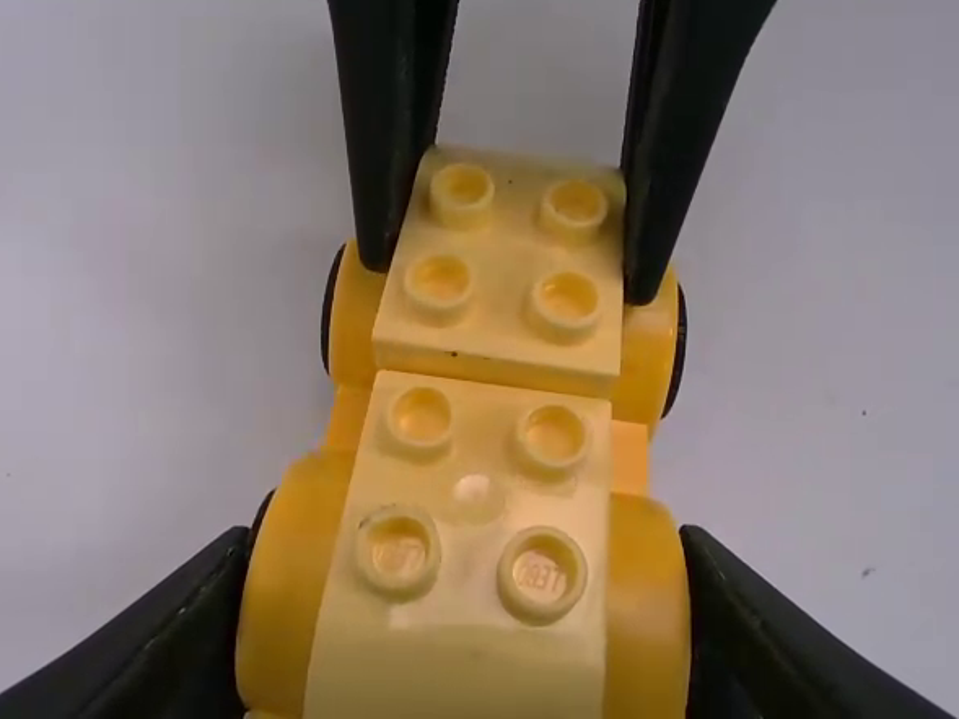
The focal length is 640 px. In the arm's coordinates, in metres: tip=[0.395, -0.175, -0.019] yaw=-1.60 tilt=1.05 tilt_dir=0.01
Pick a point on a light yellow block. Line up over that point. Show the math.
Light yellow block: pixel (461, 612)
Where the gripper would land: (455, 565)
Offset right in the picture ~ 0.002 m
Offset up in the picture ~ -0.011 m
Picture right, in the arm's axes = (cos(yaw), sin(yaw)) = (cos(-1.60), sin(-1.60)) = (-0.029, -1.000)
Picture up, in the arm's axes = (-sin(yaw), cos(yaw)) = (1.000, -0.029)
Move = offset right * picture right + offset up * picture up = 0.002 * (-0.029, -1.000) + (-0.011) * (1.000, -0.029) = (-0.011, -0.002) m
New position = tip + move = (0.395, -0.175) + (-0.011, -0.002) = (0.384, -0.177) m
Distance to move = sqrt((-0.011)**2 + (-0.002)**2) = 0.011 m
Lined up before the move (within 0.02 m)? 0.011 < 0.02, so yes
